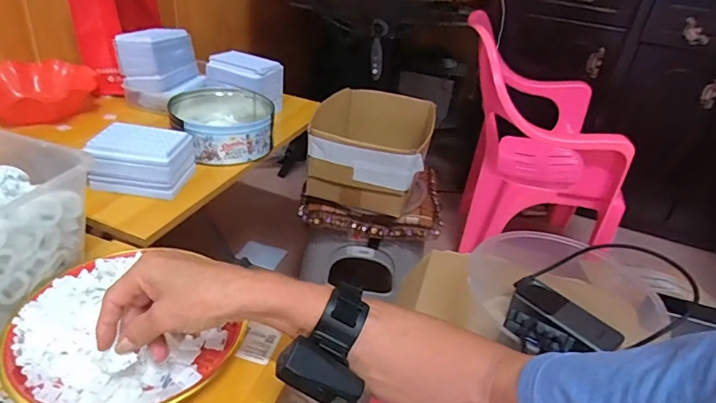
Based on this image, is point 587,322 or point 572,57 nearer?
point 587,322

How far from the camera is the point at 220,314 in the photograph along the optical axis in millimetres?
374

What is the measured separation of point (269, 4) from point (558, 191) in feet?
3.209

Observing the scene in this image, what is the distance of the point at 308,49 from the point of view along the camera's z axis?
5.106 ft

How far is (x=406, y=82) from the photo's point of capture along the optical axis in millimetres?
1814

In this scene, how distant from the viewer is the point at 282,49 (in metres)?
1.562

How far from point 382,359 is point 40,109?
72.5 cm

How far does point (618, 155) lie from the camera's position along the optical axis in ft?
3.298

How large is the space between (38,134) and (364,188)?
56.8cm

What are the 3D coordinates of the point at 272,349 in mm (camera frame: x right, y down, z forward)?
(-89, 153, 490)

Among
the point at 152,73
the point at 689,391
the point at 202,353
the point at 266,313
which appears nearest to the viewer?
the point at 689,391

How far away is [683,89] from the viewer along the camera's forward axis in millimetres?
1190

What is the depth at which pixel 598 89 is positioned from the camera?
127.9 cm

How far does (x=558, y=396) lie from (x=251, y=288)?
0.236 meters

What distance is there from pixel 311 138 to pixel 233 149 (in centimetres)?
16.2

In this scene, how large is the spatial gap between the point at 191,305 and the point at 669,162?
136.9cm

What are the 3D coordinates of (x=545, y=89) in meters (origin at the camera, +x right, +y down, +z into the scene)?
(0.509, -0.307, 1.294)

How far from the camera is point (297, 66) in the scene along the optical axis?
1.614m

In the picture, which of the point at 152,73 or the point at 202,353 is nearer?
the point at 202,353

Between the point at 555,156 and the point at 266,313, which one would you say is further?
the point at 555,156

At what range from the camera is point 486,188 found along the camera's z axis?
47.85 inches

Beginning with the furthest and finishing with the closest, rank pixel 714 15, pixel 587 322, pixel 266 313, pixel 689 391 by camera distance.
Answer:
1. pixel 714 15
2. pixel 587 322
3. pixel 266 313
4. pixel 689 391

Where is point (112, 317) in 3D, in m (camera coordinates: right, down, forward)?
(-0.206, 0.097, 0.391)
